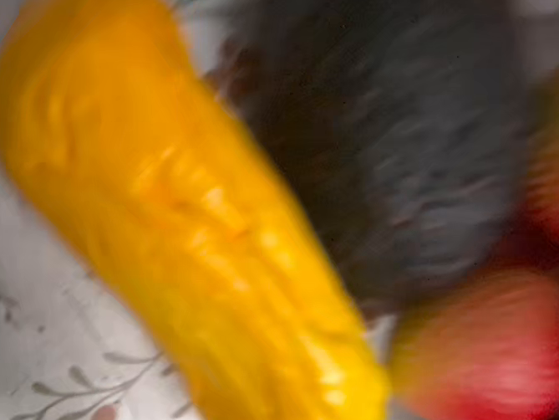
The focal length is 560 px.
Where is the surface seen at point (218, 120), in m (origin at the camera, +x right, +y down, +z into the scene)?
(-0.012, -0.015, 0.104)

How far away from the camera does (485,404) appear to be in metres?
0.14

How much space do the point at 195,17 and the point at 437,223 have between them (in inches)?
2.77

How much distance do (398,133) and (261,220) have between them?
0.094ft

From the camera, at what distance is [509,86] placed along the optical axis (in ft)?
0.41

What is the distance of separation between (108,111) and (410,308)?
3.29 inches

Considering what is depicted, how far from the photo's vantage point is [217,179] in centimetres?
10.3

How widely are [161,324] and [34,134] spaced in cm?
4.6

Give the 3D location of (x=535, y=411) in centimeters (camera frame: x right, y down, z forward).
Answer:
(5.3, 4.2, 14.1)

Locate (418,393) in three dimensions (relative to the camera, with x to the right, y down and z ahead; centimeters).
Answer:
(3.0, 4.1, 14.3)

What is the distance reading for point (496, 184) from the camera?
126 millimetres

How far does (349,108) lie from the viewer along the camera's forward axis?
11.7 centimetres

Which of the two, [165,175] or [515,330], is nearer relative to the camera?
[165,175]

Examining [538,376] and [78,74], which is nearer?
[78,74]

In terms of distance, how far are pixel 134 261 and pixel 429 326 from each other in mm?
70

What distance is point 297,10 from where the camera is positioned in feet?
0.41

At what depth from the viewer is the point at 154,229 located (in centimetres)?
10.1

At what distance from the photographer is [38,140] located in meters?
0.09

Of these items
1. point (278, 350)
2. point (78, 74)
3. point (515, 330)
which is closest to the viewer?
point (78, 74)

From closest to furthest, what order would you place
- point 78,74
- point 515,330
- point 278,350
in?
point 78,74 < point 278,350 < point 515,330

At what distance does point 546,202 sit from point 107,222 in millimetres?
92

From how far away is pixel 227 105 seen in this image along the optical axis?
150mm

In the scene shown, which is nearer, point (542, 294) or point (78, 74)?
point (78, 74)
